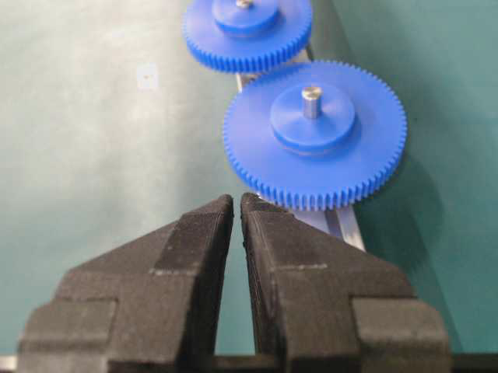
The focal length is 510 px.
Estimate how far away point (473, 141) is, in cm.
37.1
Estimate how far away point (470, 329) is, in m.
0.297
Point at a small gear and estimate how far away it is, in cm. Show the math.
Location: (232, 35)
Edges: (184, 36), (309, 36)
Size in the image = 309 - 184 = 125 px
Physical size: about 9.2 cm
Distance = focal length * physical size / size in the image = 510 * 9.2 / 125 = 37.5 cm
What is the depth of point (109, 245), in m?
0.358
